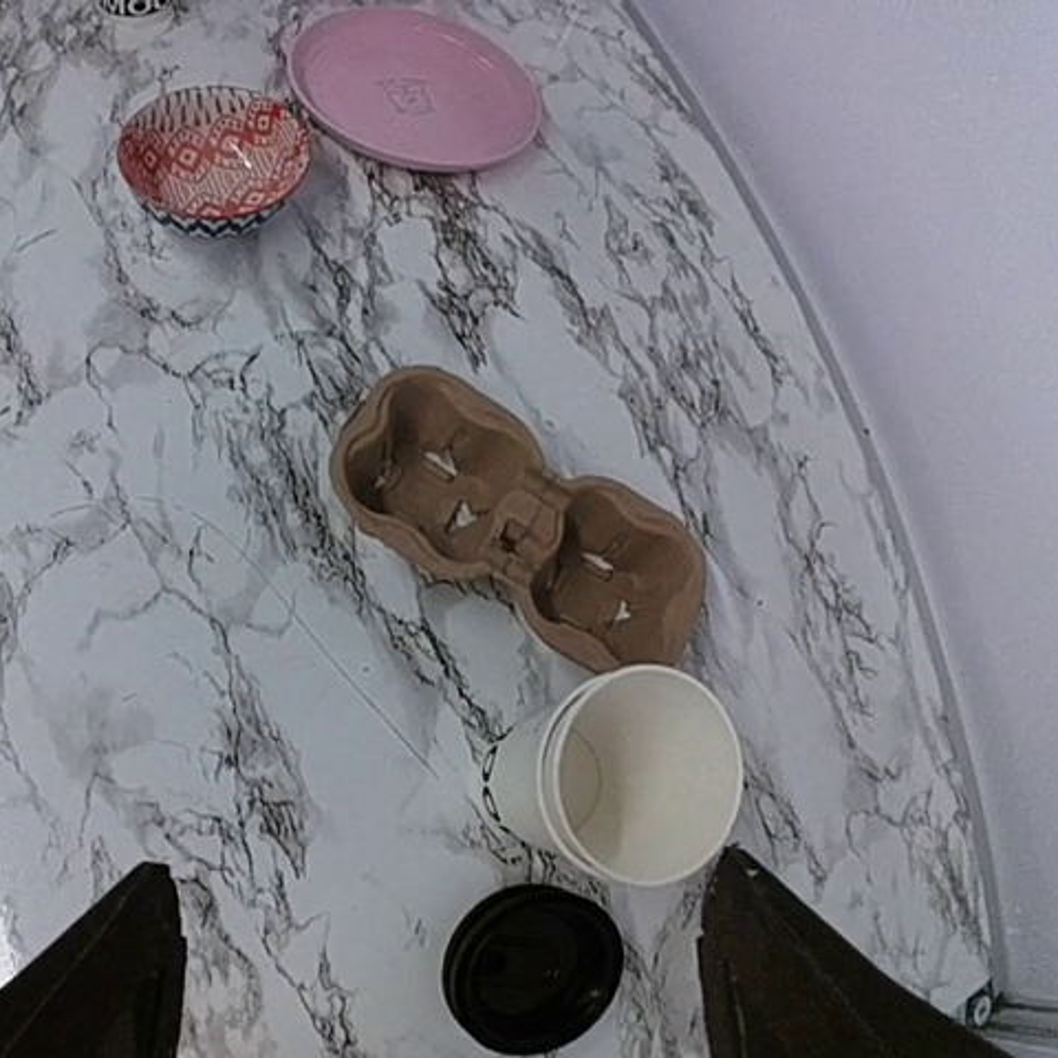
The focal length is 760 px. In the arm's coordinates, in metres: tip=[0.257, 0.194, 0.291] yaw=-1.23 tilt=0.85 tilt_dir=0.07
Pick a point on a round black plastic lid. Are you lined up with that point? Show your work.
Round black plastic lid: at (534, 959)
Spot straight below the gripper: (272, 827)
Gap right in the image ≈ 0.128 m
Gap up in the image ≈ -0.071 m
Image right, in the arm's axes = (cos(yaw), sin(yaw)) = (cos(-1.23), sin(-1.23)) = (0.334, -0.942)
Image up, in the arm's axes = (-sin(yaw), cos(yaw)) = (0.942, 0.334)
Move = gap right × image right + gap up × image up = 0.128 × (0.334, -0.942) + (-0.071) × (0.942, 0.334) = (-0.024, -0.144) m
Goal = tip + move = (0.257, 0.194) + (-0.024, -0.144) = (0.233, 0.050) m
Length of the move = √((-0.024)² + (-0.144)²) = 0.146 m
Lined up (within 0.02 m)? 0.146 ≥ 0.02, so no
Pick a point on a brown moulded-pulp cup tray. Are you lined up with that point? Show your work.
Brown moulded-pulp cup tray: at (441, 474)
Spot straight below the gripper: (272, 827)
Gap right in the image ≈ 0.086 m
Gap up in the image ≈ 0.192 m
Image right, in the arm's axes = (cos(yaw), sin(yaw)) = (cos(-1.23), sin(-1.23)) = (0.334, -0.942)
Image up, in the arm's axes = (-sin(yaw), cos(yaw)) = (0.942, 0.334)
Move = gap right × image right + gap up × image up = 0.086 × (0.334, -0.942) + 0.192 × (0.942, 0.334) = (0.210, -0.017) m
Goal = tip + move = (0.257, 0.194) + (0.210, -0.017) = (0.467, 0.177) m
Length of the move = √(0.210² + (-0.017)²) = 0.211 m
Lined up (within 0.02 m)? 0.211 ≥ 0.02, so no
